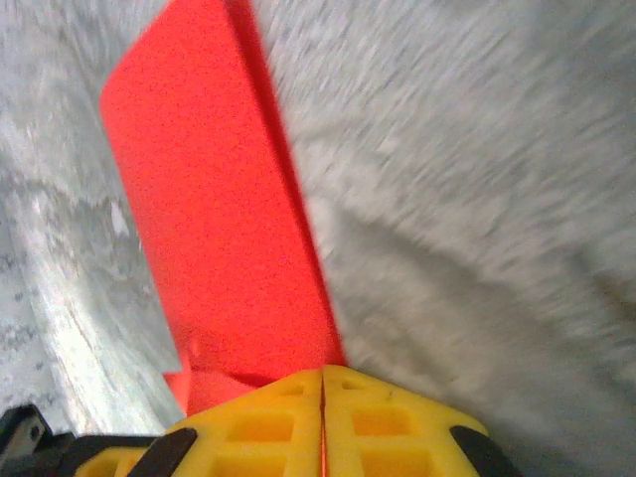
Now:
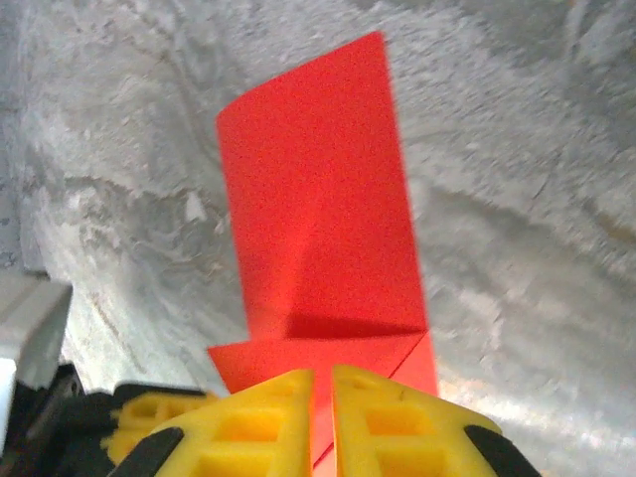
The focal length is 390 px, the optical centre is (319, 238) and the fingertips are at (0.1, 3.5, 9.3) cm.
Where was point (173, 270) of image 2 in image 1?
[116, 288]
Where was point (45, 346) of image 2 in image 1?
out of view
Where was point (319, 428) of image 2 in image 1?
out of view
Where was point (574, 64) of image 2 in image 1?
out of view
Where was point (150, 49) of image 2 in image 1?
[50, 28]
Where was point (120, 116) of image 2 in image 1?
[46, 112]
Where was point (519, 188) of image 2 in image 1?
[461, 218]
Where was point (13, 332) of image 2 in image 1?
out of view
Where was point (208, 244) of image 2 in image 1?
[136, 264]
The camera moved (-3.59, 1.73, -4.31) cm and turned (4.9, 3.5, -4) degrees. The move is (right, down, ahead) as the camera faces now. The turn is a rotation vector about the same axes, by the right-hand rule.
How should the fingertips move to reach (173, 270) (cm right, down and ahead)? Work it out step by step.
Match in image 1: (116, 288)
Lens distortion: small
With the camera's turn undone = (116, 288) rotated by (-4.9, -3.5, 4) degrees = (77, 309)
Disparity in x = 77 - 173 = -96 px
Pixels from centre = 77 - 319 = -242 px
Depth = (focal length × move right - pixels from centre × move ahead) / disparity = (390 × (-3.59) - (-242) × (-4.31)) / (-96) = (-1400.1 - 1043.02) / (-96) = -2443.12 / (-96) = 25.4 cm
Right of the camera = (x - centre x) × depth / focal length = (173 - 319) × 25.4 / 390 = -9.5 cm
Down from the camera = (y - centre y) × depth / focal length = (270 - 238) × 25.4 / 390 = 2.1 cm
From the fingertips = (right, down, depth) - fingertips = (-9.5, 2.1, 25.4) - (0.1, 3.5, 9.3) = (-9.6, -1.4, 16.1) cm
Would the fingertips close on that exact spot? no
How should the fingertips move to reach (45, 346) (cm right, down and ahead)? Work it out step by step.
Match in image 1: out of view, so can't triangulate
Estimated depth ≈ 12.7 cm
Right of the camera ≈ -9.1 cm
Down from the camera ≈ 3.6 cm
From the fingertips = (right, down, depth) - fingertips = (-9.1, 3.6, 12.7) - (0.1, 3.5, 9.3) = (-9.2, 0.1, 3.4) cm
Would the fingertips close on that exact spot? no
